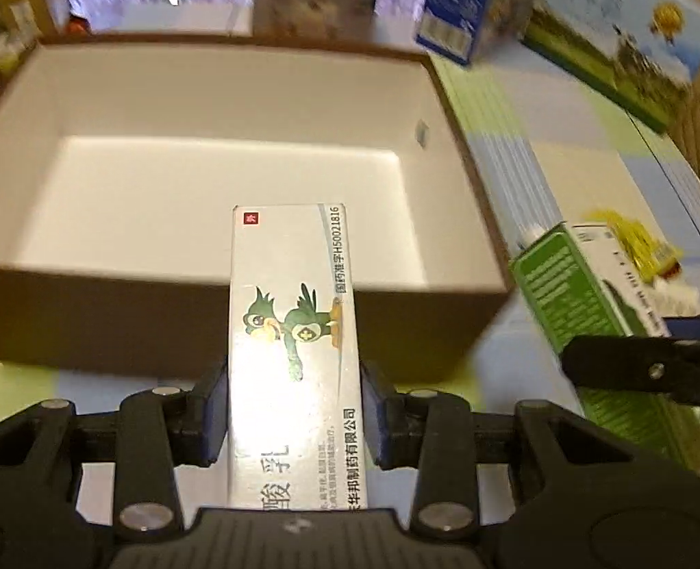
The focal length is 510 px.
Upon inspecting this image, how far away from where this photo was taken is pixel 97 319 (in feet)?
0.779

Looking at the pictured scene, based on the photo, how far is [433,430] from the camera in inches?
3.49

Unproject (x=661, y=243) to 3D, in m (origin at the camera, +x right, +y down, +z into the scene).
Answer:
(0.302, -0.034, 0.427)

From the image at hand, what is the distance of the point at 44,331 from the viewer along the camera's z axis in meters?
0.244

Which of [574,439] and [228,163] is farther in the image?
[228,163]

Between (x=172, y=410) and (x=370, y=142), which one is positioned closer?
(x=172, y=410)

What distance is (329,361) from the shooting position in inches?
4.89

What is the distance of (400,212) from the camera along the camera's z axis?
0.420m

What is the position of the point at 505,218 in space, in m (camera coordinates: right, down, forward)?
(0.141, -0.058, 0.445)

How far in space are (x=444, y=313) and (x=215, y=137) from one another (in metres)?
0.276

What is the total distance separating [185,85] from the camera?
375mm

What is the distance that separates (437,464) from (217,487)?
22.8cm

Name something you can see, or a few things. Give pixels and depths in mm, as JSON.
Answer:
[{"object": "white carton", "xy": [291, 347], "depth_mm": 123}, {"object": "checked table", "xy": [572, 169], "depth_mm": 512}]

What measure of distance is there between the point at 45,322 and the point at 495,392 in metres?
0.286

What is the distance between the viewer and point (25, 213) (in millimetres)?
336

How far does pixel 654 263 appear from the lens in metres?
0.409

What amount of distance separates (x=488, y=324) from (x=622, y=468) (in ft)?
0.673

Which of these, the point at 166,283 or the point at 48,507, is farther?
the point at 166,283
